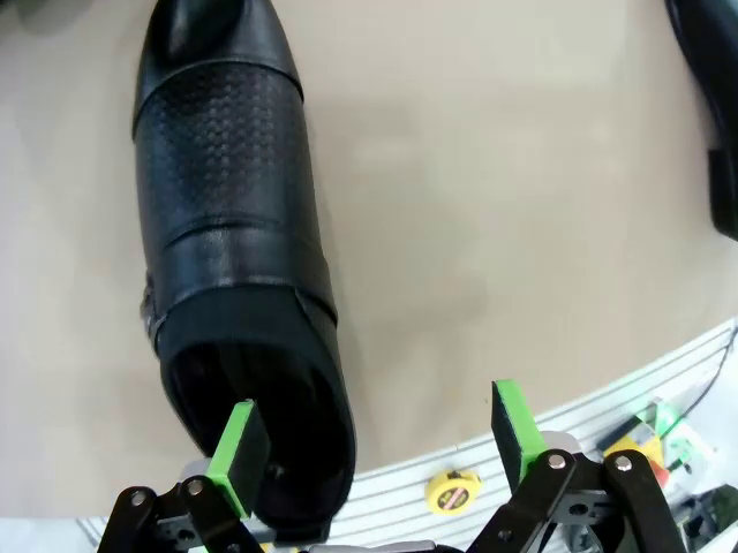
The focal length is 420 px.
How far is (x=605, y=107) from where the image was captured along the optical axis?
221 millimetres

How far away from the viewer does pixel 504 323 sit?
0.826 feet

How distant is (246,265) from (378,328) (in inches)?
4.76

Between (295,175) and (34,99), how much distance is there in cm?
18.0

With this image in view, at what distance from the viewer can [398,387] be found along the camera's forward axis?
0.831ft

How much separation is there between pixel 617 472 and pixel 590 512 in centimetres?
1.3

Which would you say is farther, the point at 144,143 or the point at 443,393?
the point at 443,393

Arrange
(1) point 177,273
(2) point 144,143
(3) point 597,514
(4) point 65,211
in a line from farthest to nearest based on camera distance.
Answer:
1. (4) point 65,211
2. (2) point 144,143
3. (1) point 177,273
4. (3) point 597,514

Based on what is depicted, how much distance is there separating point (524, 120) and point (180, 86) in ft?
0.59

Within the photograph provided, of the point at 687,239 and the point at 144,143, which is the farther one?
the point at 687,239

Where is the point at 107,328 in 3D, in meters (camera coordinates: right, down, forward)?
(-0.157, 0.027, 0.216)

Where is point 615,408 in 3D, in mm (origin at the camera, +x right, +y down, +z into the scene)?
(322, 165, 473)

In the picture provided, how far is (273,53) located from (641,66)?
0.781 ft

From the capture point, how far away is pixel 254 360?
0.14 m

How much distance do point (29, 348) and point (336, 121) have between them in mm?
244

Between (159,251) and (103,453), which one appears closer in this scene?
(159,251)

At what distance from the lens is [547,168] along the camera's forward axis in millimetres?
227

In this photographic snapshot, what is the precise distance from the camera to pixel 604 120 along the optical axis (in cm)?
22.3

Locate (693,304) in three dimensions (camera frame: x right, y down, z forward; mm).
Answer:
(270, 18, 278)

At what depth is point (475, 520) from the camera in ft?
1.62

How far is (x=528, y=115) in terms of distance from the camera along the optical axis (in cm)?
21.7

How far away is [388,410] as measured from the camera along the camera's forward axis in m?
0.26

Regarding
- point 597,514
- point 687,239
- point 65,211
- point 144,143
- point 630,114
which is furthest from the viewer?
point 687,239
